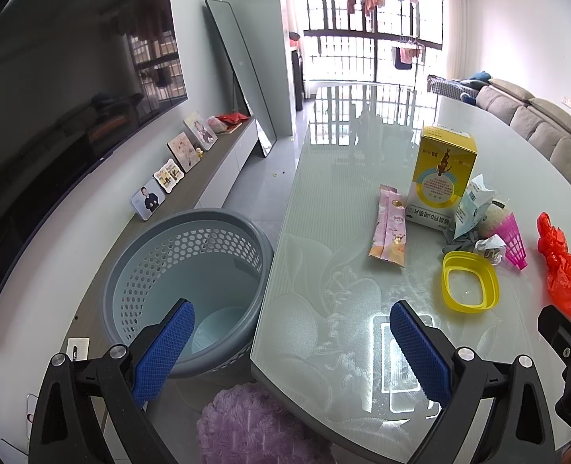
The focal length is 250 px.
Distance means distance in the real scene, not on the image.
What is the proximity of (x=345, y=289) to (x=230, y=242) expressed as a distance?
0.229 meters

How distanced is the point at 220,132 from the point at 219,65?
70.6 cm

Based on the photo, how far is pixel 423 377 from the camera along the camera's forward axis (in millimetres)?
67

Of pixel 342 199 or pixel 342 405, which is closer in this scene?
pixel 342 405

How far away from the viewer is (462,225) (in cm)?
22.1

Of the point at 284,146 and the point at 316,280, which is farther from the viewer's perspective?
the point at 284,146

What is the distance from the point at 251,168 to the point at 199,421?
1.874 m

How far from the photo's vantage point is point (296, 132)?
2389mm

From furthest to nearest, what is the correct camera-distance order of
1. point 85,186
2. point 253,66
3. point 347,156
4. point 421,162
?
point 253,66 > point 85,186 > point 347,156 > point 421,162

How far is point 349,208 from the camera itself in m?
0.311

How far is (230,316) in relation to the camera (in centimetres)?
46.6

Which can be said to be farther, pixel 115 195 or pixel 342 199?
pixel 115 195

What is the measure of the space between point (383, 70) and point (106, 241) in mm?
4075

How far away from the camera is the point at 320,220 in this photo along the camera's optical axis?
30.0 cm

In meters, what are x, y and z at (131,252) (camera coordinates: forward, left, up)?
(0.337, 0.248, -0.033)

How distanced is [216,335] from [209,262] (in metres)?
0.156

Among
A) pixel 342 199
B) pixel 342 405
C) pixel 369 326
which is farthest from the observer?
pixel 342 199

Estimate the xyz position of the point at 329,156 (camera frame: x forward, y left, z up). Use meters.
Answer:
(0.420, -0.078, 0.136)

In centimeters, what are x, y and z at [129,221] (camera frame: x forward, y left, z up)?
(92.3, 69.2, 4.9)

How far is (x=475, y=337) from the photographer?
16.4cm

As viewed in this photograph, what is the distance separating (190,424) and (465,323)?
0.668 meters

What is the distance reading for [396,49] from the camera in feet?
7.979

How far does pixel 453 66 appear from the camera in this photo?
2.421 metres
